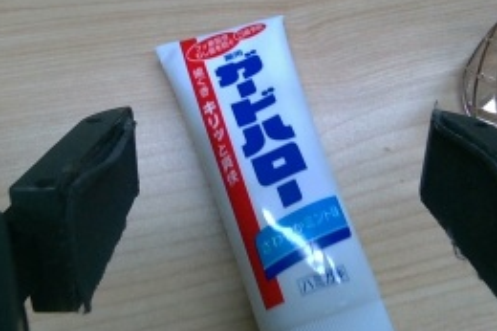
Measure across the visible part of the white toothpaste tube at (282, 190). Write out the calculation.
Actual size ≈ 4.1 cm
Edges: (220, 213), (331, 173)
Size in the image = sqrt((331 - 220)^2 + (213 - 173)^2) = 118 px
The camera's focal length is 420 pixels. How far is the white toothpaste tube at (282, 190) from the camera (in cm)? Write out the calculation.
Distance from the camera = focal length * actual size / size in the image = 420 * 4.1 / 118 = 14.6 cm
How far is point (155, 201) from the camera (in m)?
0.17
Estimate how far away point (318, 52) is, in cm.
20.1
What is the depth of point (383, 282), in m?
0.16
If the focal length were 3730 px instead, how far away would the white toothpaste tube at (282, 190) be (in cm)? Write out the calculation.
Distance from the camera = focal length * actual size / size in the image = 3730 * 4.1 / 118 = 129.6 cm
